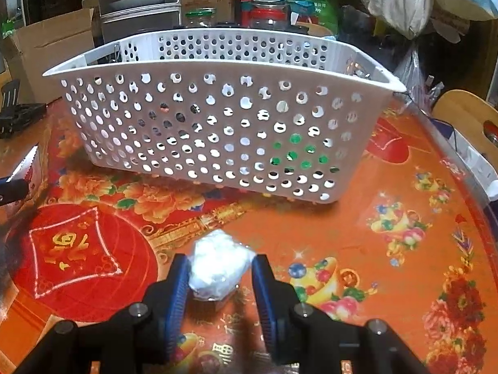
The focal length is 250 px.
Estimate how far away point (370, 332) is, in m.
0.059
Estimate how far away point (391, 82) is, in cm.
12.7
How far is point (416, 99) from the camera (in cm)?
59.4
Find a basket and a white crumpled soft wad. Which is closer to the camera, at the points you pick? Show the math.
Basket: pixel (223, 120), depth ≈ 16.6 cm
White crumpled soft wad: pixel (218, 267), depth ≈ 11.3 cm
Depths: 11.3 < 16.6
Answer: white crumpled soft wad
